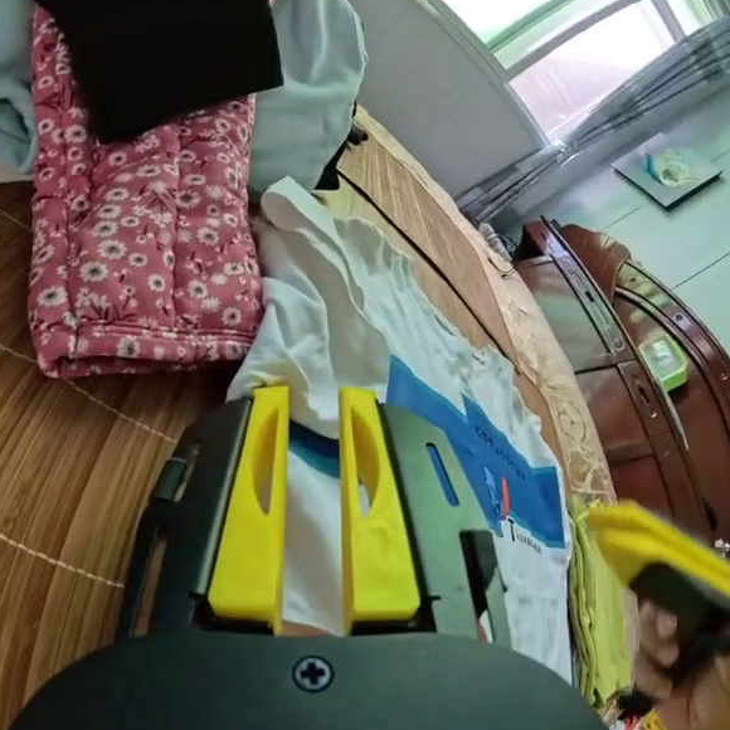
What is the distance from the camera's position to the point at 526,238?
2091 millimetres

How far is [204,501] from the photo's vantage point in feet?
0.237

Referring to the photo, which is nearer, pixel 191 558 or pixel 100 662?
pixel 100 662

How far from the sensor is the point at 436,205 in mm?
1301

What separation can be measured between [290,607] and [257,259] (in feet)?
0.788

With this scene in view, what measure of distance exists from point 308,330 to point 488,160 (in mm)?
2579

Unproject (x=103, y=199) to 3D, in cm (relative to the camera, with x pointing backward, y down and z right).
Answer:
(-15.5, -9.8, -14.3)

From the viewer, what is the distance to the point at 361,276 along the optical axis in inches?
17.08

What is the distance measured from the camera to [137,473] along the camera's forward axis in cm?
14.5

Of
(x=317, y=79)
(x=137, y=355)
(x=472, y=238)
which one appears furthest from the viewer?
(x=472, y=238)

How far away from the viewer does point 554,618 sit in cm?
43.8

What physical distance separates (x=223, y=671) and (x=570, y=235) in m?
2.497

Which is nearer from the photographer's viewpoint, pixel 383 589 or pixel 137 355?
pixel 383 589

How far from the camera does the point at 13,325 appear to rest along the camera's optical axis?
0.123 meters

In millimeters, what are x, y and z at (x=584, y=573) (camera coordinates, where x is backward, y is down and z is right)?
(-558, 390, 450)

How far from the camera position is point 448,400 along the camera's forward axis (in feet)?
1.501

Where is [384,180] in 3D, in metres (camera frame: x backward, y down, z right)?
(-0.836, -0.461, 0.058)

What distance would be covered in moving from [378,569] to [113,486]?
5.42 inches

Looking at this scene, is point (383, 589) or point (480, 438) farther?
point (480, 438)

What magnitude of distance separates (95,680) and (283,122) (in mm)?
413

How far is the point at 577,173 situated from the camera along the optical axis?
84.40 inches

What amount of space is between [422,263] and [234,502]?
2.157ft

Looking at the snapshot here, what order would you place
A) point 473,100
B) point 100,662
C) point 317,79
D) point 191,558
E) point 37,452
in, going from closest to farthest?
point 100,662 → point 191,558 → point 37,452 → point 317,79 → point 473,100
